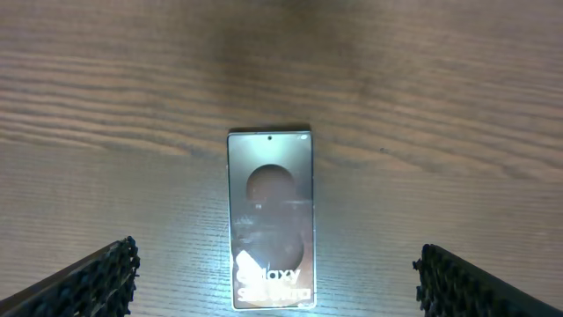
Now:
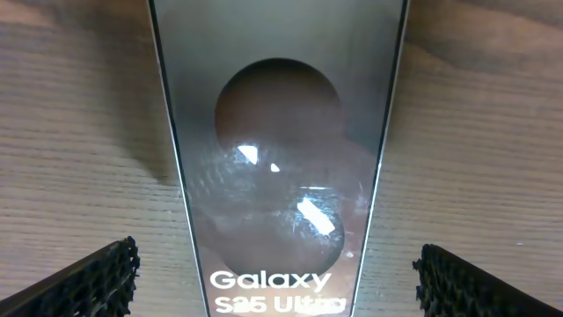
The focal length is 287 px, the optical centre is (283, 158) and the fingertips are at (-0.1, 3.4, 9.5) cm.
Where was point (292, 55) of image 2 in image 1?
[275, 162]
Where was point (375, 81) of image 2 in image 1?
[305, 171]
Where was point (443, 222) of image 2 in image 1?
[356, 242]
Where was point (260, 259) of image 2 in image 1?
[262, 261]
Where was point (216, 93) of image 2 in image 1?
[247, 178]
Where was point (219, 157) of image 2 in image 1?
[246, 206]
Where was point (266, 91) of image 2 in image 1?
[265, 176]
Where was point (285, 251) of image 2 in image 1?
[274, 256]
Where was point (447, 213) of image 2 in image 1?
[356, 237]
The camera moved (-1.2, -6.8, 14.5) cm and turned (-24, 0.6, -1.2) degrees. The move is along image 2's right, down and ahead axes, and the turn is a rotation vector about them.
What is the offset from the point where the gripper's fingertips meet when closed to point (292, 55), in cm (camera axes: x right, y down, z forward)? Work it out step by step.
Same point in image 1: (275, 162)
Lens distortion: small
Corrected for the turn = (275, 162) rotated by (24, -0.6, 1.2) degrees = (272, 35)
Parallax in x = 272 - 292 = -20 px
Pixels from centre = 272 - 283 = -11 px
Depth = (focal length * move right - pixels from centre * move ahead) / parallax = (287 * (-1.2) - (-11) * 14.5) / (-20) = (-344.4 - (-159.5)) / (-20) = -184.9 / (-20) = 9.2 cm
Right of the camera = (x - centre x) * depth / focal length = (292 - 283) * 9.2 / 287 = 0.3 cm
Down from the camera = (y - centre y) * depth / focal length = (55 - 158) * 9.2 / 287 = -3.3 cm
From the fingertips = (right, down, depth) - fingertips = (0.3, -3.3, 9.2) - (-0.1, 3.4, 9.5) = (0.4, -6.7, -0.3) cm
Would closing now pinch that exact spot? no
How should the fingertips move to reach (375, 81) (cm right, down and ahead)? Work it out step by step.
Same point in image 1: (305, 171)
Lens distortion: small
Corrected for the turn = (305, 171) rotated by (24, -0.6, 1.2) degrees = (304, 46)
Parallax in x = 304 - 375 = -71 px
Pixels from centre = 304 - 283 = 21 px
Depth = (focal length * move right - pixels from centre * move ahead) / parallax = (287 * (-1.2) - 21 * 14.5) / (-71) = (-344.4 - 304.5) / (-71) = -648.9 / (-71) = 9.1 cm
Right of the camera = (x - centre x) * depth / focal length = (375 - 283) * 9.1 / 287 = 2.9 cm
Down from the camera = (y - centre y) * depth / focal length = (81 - 158) * 9.1 / 287 = -2.4 cm
From the fingertips = (right, down, depth) - fingertips = (2.9, -2.4, 9.1) - (-0.1, 3.4, 9.5) = (3.0, -5.8, -0.4) cm
Would closing now pinch that exact spot? no
